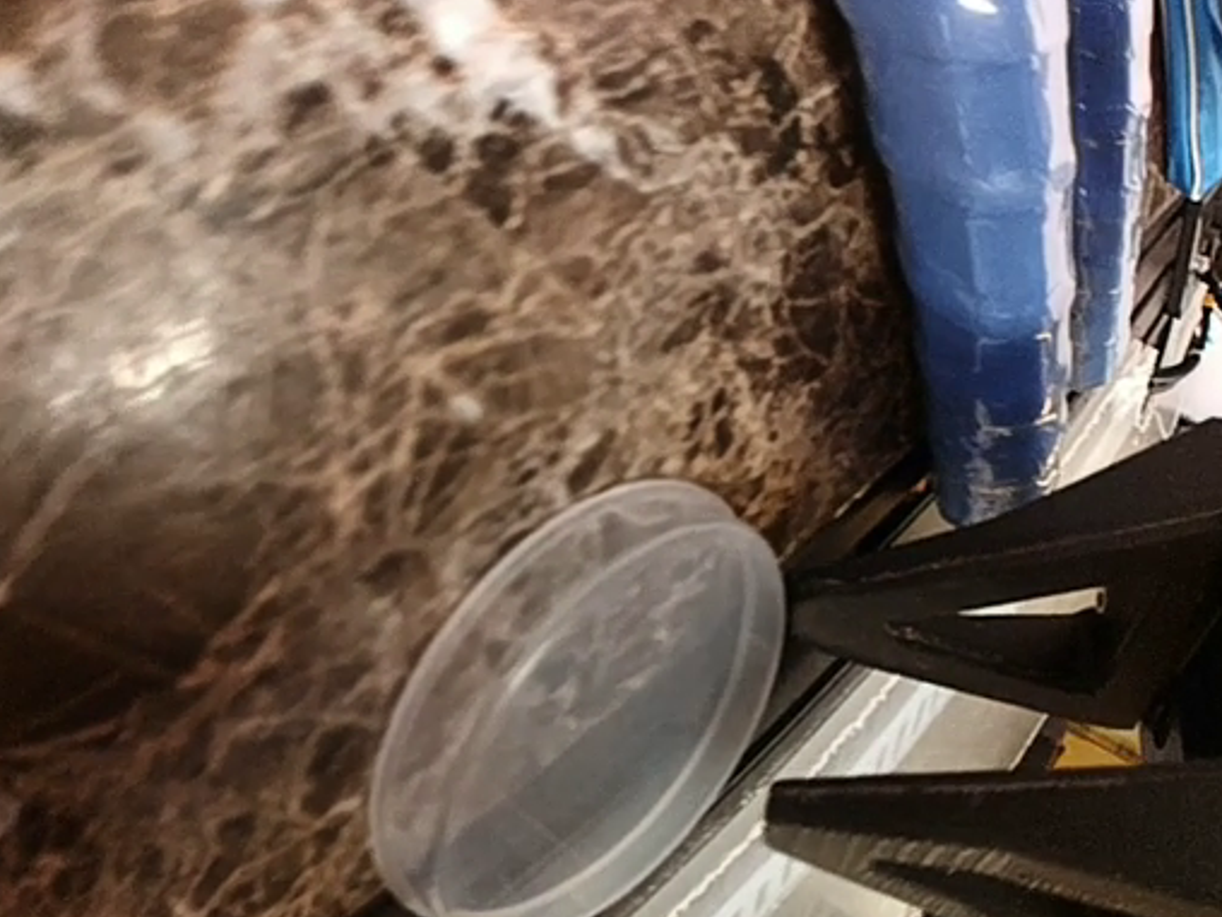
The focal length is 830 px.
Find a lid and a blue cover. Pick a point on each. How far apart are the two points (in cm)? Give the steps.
Lid: at (578, 711), depth ≈ 10.1 cm
Blue cover: at (1211, 75), depth ≈ 20.1 cm
Offset across the image ≈ 29.1 cm
Depth offset = 20.1 - 10.1 = 10.0 cm
Total distance = √(offset across the image² + depth offset²) = √(29.1² + 10.0²) = 30.8 cm
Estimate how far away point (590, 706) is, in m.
0.102
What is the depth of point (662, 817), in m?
0.121
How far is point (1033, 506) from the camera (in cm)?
11.4
